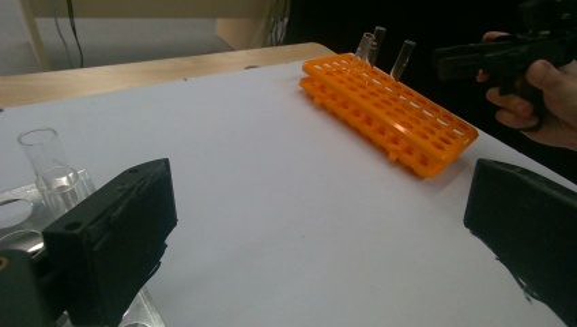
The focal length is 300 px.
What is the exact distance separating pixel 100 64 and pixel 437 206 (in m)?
1.792

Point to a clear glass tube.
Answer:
(49, 166)

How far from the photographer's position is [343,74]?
44.2 cm

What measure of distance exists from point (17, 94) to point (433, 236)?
496 millimetres

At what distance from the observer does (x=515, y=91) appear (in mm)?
343

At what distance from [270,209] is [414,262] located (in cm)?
14.5

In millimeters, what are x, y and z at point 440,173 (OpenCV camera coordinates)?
(203, 13, 394)

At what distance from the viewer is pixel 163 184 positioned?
8.2cm

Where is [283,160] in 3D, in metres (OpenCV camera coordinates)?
(-0.005, -0.004, 0.340)

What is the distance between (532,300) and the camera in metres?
0.276

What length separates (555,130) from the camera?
13.27 inches

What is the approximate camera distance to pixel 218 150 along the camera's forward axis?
326 millimetres

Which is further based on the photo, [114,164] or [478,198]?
[114,164]

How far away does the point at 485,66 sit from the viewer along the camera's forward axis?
1.071ft

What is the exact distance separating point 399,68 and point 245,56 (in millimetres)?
289

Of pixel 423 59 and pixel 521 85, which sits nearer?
pixel 521 85

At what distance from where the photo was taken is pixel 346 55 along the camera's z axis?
0.500m

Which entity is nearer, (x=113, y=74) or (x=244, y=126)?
(x=244, y=126)
